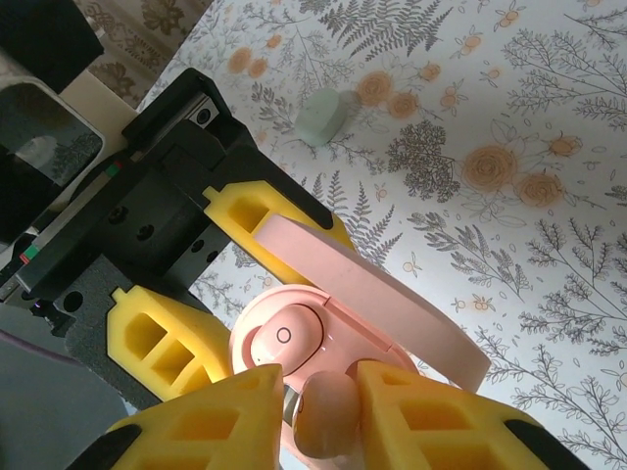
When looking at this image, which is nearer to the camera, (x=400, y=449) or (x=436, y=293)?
(x=400, y=449)

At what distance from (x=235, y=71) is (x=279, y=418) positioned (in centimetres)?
50.5

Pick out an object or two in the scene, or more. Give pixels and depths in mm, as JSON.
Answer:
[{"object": "pale green oval case", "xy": [320, 116], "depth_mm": 385}, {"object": "lid", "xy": [382, 299], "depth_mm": 82}, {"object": "floral tablecloth", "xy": [509, 176], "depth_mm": 303}, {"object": "seated earbud", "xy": [281, 338], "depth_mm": 100}]

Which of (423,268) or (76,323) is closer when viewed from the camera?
(76,323)

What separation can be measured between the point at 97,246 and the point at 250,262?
0.292 meters

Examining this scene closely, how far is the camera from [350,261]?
3.38 inches

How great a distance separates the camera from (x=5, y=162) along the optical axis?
0.076 meters

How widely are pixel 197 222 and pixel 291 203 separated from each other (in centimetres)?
5.4

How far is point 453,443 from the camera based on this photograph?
58 mm

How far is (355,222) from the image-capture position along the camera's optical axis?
36.0 cm

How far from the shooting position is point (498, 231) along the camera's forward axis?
29.7 centimetres

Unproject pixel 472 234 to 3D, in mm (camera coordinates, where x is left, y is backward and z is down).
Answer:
(-125, -306, 0)

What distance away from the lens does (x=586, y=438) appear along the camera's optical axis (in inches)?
9.42

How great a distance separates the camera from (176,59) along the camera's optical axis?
0.585 metres

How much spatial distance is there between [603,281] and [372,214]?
0.590ft

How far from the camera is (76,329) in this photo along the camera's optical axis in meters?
0.107

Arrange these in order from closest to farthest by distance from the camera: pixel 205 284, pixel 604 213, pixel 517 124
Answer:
pixel 604 213 < pixel 517 124 < pixel 205 284

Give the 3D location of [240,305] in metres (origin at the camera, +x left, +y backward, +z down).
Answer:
(0.079, -0.400, 0.073)
